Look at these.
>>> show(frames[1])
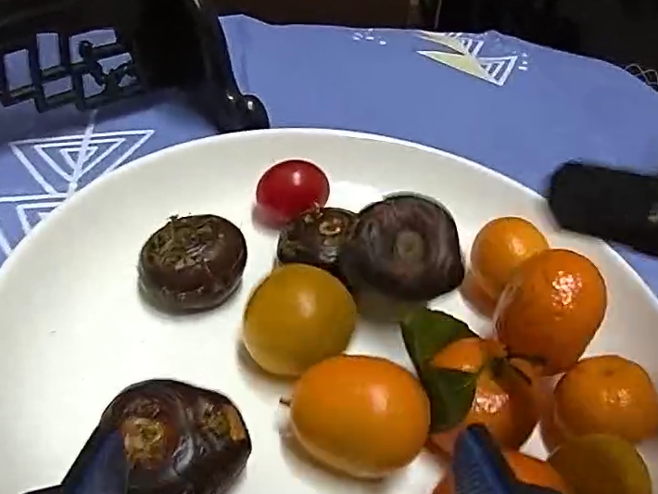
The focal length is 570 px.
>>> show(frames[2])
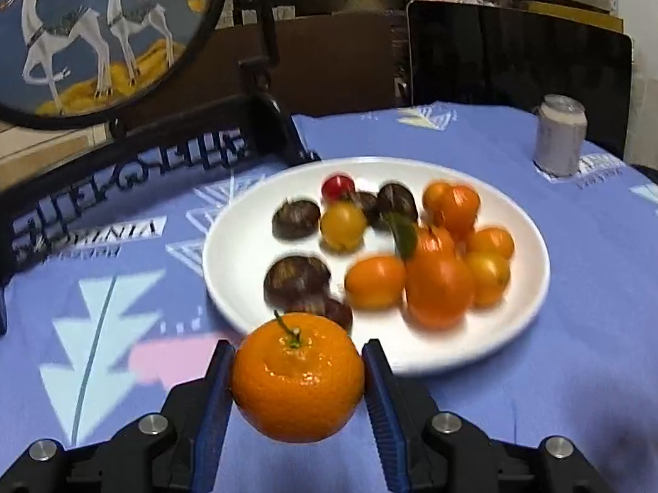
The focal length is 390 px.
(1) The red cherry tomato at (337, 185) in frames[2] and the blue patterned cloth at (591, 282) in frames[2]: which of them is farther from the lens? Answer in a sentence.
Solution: It would be the red cherry tomato.
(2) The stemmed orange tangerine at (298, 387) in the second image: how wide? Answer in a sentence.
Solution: My estimate is 1.5 inches.
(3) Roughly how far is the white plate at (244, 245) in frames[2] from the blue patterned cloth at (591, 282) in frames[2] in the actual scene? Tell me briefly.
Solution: ~11.4 inches
